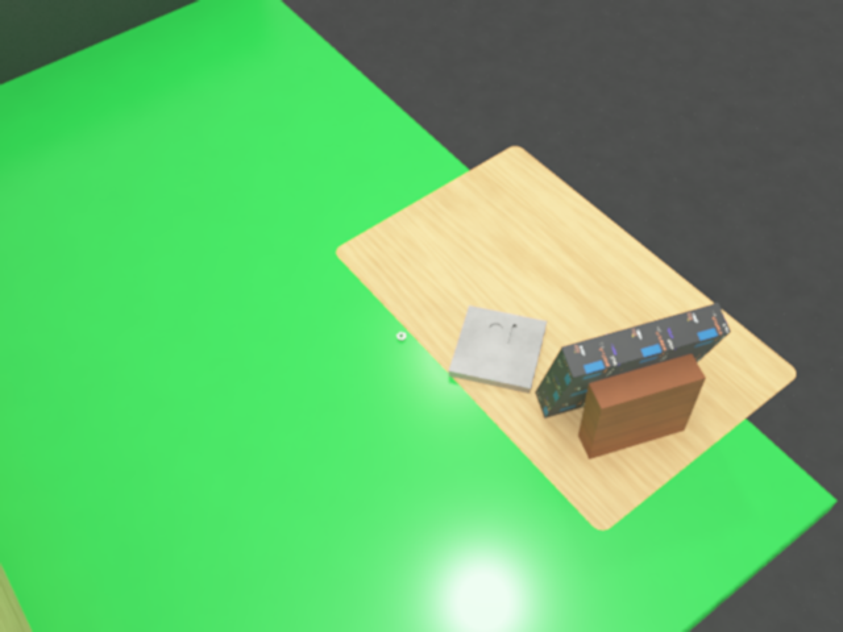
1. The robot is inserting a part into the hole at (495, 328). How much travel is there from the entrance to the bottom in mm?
3
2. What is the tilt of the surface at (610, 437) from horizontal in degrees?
90
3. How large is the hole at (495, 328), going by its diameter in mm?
16
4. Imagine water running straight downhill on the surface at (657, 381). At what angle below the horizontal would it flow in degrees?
0
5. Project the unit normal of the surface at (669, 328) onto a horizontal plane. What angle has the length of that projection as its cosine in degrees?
74
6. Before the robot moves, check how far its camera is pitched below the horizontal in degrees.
53
